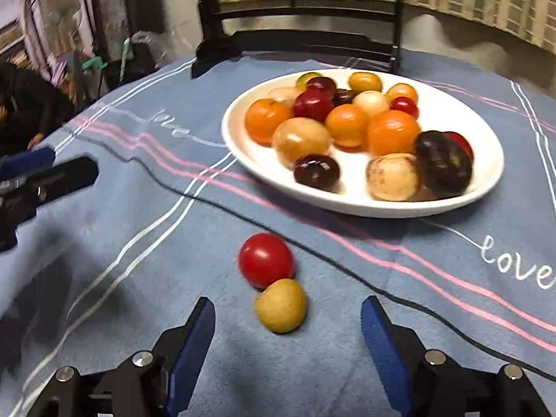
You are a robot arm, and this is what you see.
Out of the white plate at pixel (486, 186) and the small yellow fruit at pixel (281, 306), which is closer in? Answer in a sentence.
Comparing the white plate at pixel (486, 186) and the small yellow fruit at pixel (281, 306), the smaller distance from the camera belongs to the small yellow fruit.

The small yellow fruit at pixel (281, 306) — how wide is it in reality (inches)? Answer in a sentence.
The small yellow fruit at pixel (281, 306) is approximately 1.0 in in width.

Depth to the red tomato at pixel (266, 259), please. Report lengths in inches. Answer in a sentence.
Along the camera's viewing axis, the red tomato at pixel (266, 259) is 5.8 in out.

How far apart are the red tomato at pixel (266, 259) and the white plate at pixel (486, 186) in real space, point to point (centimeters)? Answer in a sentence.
The white plate at pixel (486, 186) lies at a distance from the red tomato at pixel (266, 259) of about 15.0 cm.

